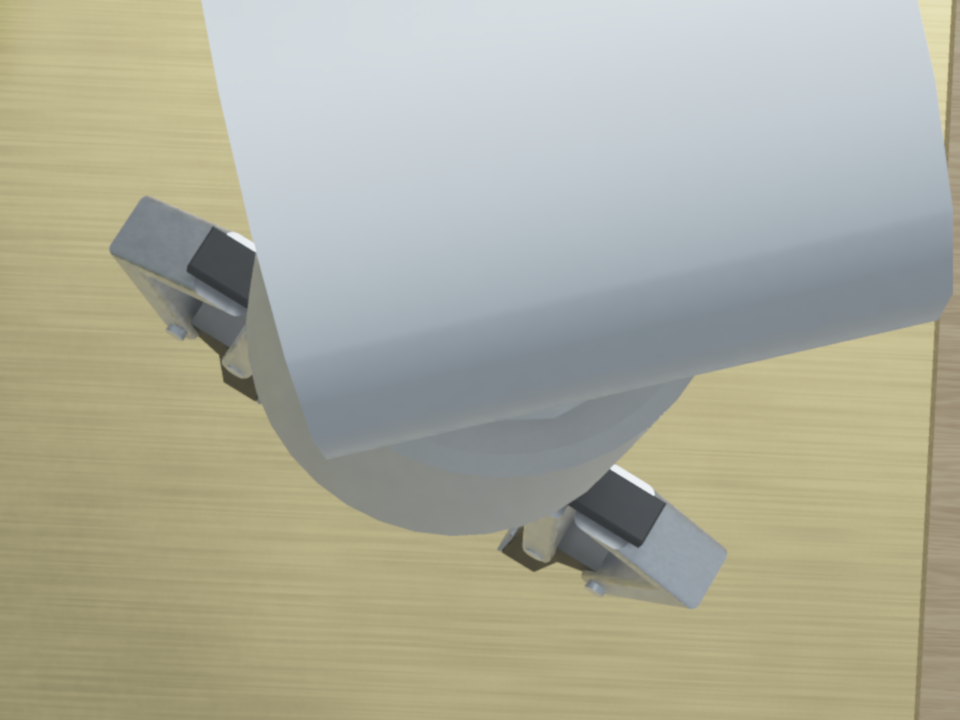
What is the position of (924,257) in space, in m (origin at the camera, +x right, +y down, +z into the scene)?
(0.054, -0.013, 0.338)

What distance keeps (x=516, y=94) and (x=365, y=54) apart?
0.018 m

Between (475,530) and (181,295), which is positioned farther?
(181,295)

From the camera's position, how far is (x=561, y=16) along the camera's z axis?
32.4cm

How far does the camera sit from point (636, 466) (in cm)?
87.8

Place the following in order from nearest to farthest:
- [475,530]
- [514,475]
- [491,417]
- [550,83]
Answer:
1. [550,83]
2. [491,417]
3. [514,475]
4. [475,530]

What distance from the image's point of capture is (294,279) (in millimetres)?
328

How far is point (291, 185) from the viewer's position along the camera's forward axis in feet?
1.064

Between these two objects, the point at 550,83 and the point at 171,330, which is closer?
the point at 550,83

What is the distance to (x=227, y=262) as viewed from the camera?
540mm

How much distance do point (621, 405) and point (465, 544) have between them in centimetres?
45.7

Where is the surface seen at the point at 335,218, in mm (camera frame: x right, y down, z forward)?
(-17, -17, 325)

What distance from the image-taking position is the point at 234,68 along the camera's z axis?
0.325 m

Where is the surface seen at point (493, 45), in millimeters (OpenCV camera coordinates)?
(2, -37, 324)

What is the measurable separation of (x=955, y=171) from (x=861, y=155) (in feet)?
3.961

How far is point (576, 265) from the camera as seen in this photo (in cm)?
33.0

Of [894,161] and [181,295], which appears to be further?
[181,295]

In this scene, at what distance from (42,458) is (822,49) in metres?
0.586

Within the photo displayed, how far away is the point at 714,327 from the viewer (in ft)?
1.123

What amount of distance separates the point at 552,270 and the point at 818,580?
56.4 cm

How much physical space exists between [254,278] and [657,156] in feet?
0.460

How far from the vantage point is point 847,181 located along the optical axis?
1.079 ft

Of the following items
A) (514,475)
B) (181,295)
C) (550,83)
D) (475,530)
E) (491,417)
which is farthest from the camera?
(181,295)
